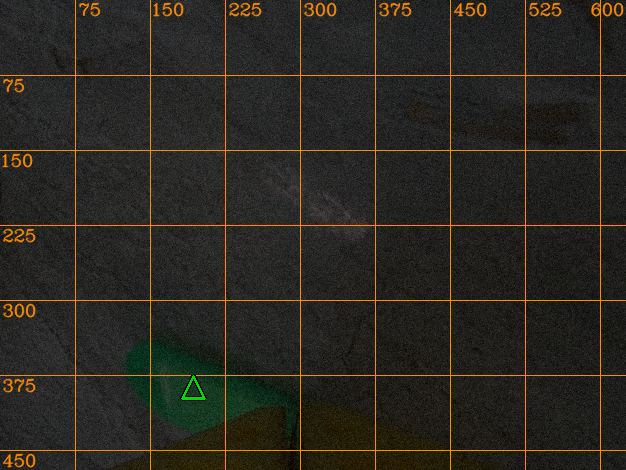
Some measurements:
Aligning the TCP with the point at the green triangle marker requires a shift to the left.
